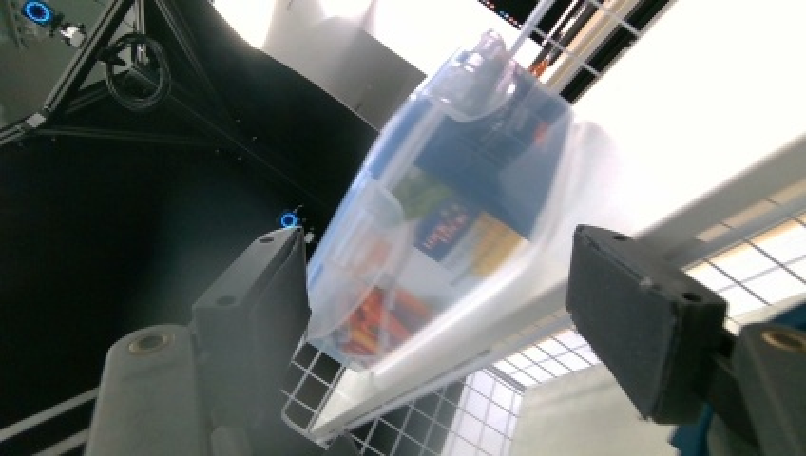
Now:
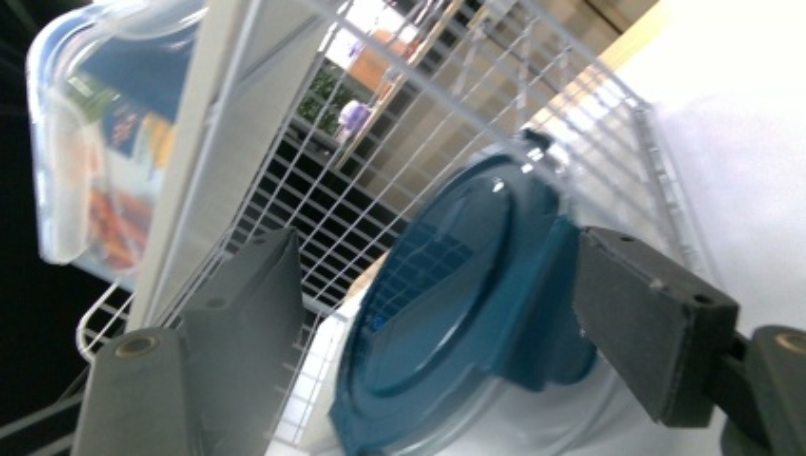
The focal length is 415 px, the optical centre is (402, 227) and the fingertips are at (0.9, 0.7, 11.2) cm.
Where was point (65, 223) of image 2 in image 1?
[319, 310]
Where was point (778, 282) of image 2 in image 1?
out of view
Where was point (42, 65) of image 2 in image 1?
[377, 160]
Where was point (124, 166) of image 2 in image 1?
[426, 267]
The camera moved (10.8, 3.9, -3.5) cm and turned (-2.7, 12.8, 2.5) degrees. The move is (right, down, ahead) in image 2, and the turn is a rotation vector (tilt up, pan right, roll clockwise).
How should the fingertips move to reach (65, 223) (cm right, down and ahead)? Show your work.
In image 1: (319, 310)
Lens distortion: small
Without the rotation = (319, 310) rotated by (2.7, -12.8, -2.5) degrees = (221, 301)
Parallax in x = 221 − 65 = 156 px
Pixels from centre = 221 − 402 = -181 px
Depth = (focal length × move right − pixels from centre × move ahead) ÷ parallax = (415 × 10.8 − (-181) × (-3.5)) ÷ 156 = (4482 − 633.5) ÷ 156 = 3848.5 ÷ 156 = 24.7 cm
Right of the camera ≈ -20.3 cm
Down from the camera ≈ -0.2 cm
From the fingertips = (right, down, depth) − fingertips = (-20.3, -0.2, 24.7) − (0.9, 0.7, 11.2) = (-21.2, -0.9, 13.5) cm
Between the fingers? no
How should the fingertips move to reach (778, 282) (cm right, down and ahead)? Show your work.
In image 1: out of view, so can't triangulate
Depth by eye ≈ 13.1 cm
Right of the camera = (x − centre x) × depth ÷ focal length = (778 − 402) × 13.1 ÷ 415 = 11.9 cm
Down from the camera = (y − centre y) × depth ÷ focal length = (282 − 227) × 13.1 ÷ 415 = 1.7 cm
From the fingertips = (right, down, depth) − fingertips = (11.9, 1.7, 13.1) − (0.9, 0.7, 11.2) = (11.0, 1.0, 1.9) cm
Between the fingers? no
